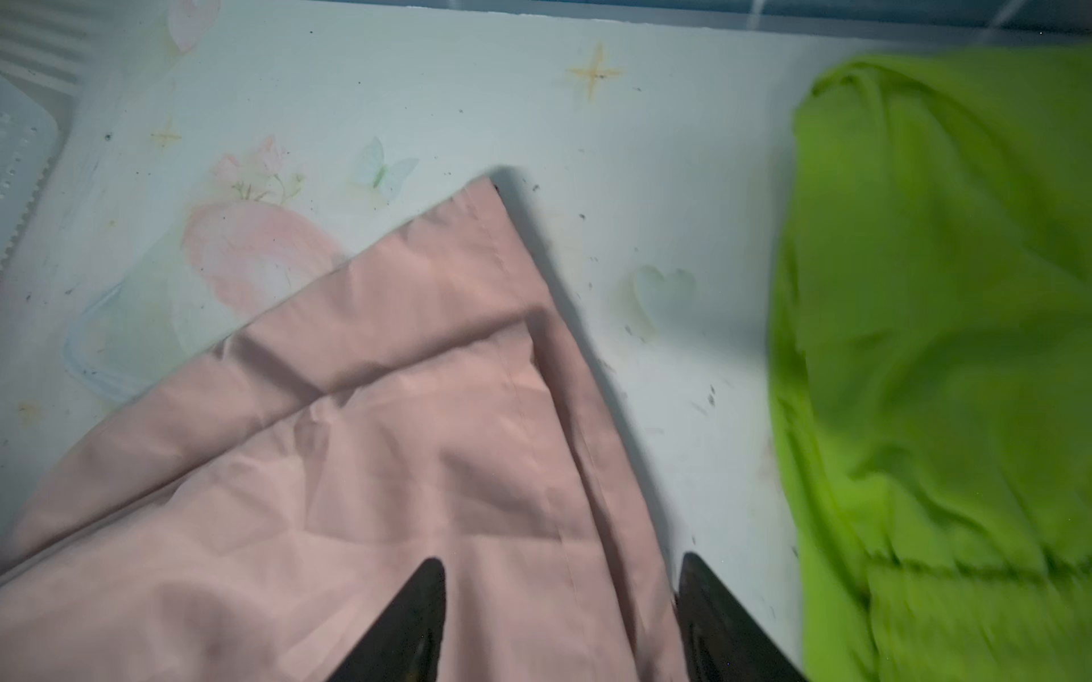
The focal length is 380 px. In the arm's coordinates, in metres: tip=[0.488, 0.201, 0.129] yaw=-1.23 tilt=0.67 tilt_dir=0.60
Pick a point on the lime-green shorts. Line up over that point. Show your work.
Lime-green shorts: pixel (946, 354)
Where the gripper would land: (592, 495)
Offset right in the image ≈ 0.143 m
Offset up in the image ≈ 0.060 m
Image right, in the arm's axes = (cos(yaw), sin(yaw)) = (cos(-1.23), sin(-1.23)) = (0.334, -0.942)
Image up, in the arm's axes = (-sin(yaw), cos(yaw)) = (0.942, 0.334)
Move = offset right × image right + offset up × image up = 0.143 × (0.334, -0.942) + 0.060 × (0.942, 0.334) = (0.104, -0.115) m
Goal = tip + move = (0.488, 0.201) + (0.104, -0.115) = (0.592, 0.086) m
Distance to move = √(0.104² + (-0.115)²) = 0.155 m
Lined up to begin with (within 0.02 m)? 0.155 ≥ 0.02, so no
